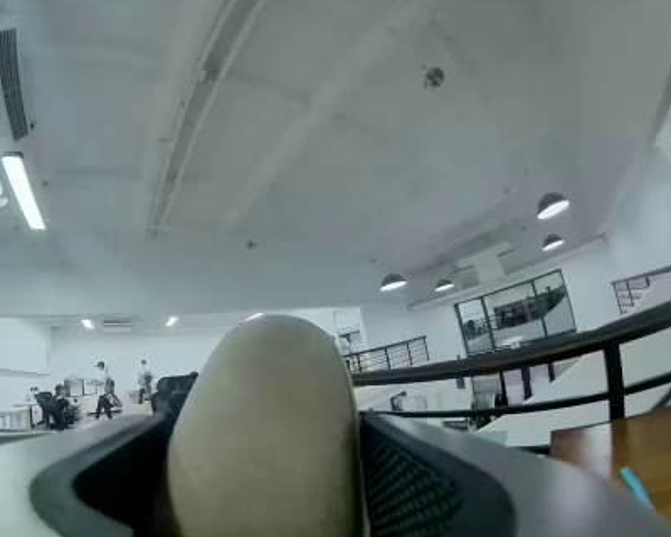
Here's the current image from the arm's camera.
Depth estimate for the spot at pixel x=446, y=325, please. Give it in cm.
730.8 centimeters, roughly.
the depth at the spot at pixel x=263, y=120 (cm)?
Looks like 241.6 centimeters.
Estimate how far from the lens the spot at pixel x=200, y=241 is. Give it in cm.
I'd say 383.7 centimeters.
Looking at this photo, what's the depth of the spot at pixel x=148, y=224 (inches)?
113.8 inches or so.
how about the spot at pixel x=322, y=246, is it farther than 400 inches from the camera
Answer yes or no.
No.
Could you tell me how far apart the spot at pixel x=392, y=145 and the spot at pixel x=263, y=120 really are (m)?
1.698 meters or so.
